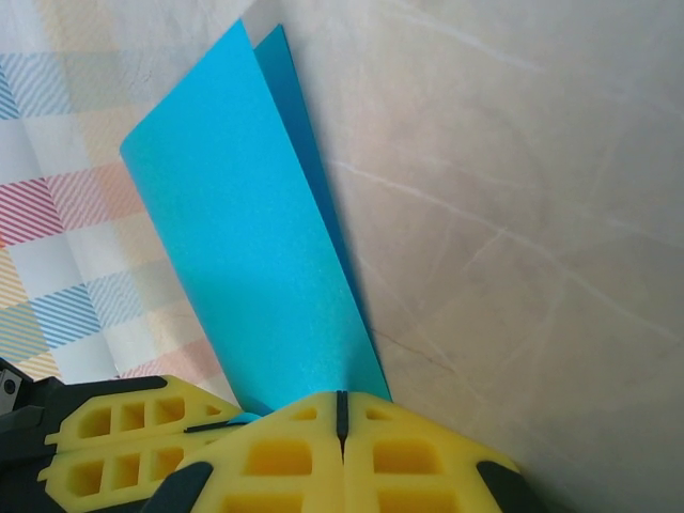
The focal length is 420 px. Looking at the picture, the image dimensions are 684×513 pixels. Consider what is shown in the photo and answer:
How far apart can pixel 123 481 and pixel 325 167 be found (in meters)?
0.125

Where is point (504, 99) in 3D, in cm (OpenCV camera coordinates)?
(1.9, -1.8, 4.6)

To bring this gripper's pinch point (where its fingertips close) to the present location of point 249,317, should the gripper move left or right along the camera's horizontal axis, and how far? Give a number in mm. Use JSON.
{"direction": "left", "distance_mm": 27}

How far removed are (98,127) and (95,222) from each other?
143 mm

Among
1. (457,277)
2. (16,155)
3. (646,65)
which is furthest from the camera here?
(16,155)

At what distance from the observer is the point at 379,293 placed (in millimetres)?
75

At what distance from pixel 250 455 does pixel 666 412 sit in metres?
0.057

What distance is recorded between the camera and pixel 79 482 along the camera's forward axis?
132mm

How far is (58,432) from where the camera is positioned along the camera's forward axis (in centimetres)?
13.8

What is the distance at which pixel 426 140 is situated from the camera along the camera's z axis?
0.184 ft

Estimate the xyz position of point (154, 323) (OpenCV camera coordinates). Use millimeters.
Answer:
(-116, 41, 265)

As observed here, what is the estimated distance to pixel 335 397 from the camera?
0.086 m

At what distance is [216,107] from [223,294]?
6.0cm

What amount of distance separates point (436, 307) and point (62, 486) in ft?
0.430

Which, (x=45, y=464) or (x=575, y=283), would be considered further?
(x=45, y=464)

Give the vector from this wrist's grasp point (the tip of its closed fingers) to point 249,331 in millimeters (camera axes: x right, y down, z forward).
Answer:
(-28, -13, 32)

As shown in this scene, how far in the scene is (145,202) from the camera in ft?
0.487

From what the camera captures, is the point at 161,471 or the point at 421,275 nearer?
the point at 421,275

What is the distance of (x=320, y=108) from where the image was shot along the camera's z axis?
7.1 cm

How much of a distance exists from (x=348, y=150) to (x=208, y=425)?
11.9 centimetres

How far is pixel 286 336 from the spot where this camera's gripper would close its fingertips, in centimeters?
2.5

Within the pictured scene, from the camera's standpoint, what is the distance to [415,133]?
0.057 meters

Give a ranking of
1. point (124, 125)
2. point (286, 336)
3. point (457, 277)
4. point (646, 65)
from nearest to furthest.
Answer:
point (646, 65)
point (457, 277)
point (286, 336)
point (124, 125)

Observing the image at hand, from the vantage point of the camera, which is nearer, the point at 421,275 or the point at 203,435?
the point at 421,275

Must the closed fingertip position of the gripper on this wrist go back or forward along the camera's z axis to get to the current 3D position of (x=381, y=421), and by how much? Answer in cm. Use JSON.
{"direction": "back", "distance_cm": 1.7}

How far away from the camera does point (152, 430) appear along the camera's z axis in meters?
0.143

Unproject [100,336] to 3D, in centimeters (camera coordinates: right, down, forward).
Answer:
(-40.0, 13.2, 70.7)
